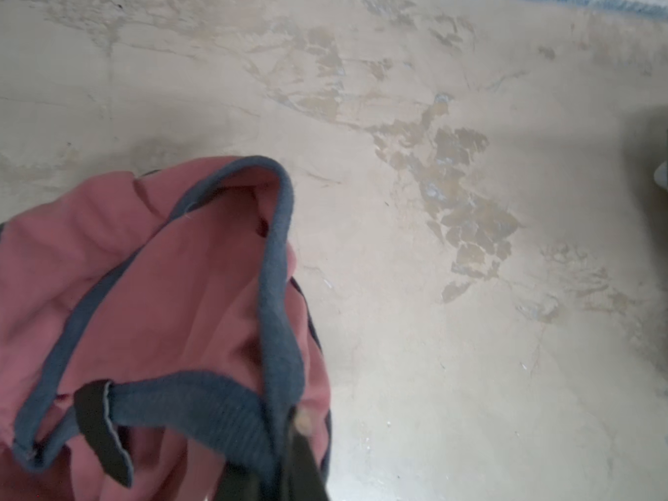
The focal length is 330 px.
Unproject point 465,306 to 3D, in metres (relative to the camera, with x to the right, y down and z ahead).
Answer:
(0.114, 0.046, 0.333)

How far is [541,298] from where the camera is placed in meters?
0.362

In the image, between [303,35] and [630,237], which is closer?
[303,35]

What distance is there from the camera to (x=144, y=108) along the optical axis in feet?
0.871

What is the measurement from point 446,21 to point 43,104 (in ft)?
1.392

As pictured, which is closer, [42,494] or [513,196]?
[42,494]

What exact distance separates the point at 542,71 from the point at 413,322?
1.060 feet

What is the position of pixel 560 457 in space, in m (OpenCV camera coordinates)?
(0.186, 0.163, 0.336)

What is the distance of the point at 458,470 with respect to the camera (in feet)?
0.995

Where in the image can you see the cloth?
(143, 293)

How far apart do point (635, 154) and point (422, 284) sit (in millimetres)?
309

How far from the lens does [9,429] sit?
17.1 centimetres

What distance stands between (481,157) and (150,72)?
337 mm

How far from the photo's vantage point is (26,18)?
0.244m

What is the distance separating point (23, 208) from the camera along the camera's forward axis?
220mm

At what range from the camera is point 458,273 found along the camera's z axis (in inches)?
13.29

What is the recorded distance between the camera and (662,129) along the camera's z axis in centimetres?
46.4

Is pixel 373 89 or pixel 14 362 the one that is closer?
pixel 14 362
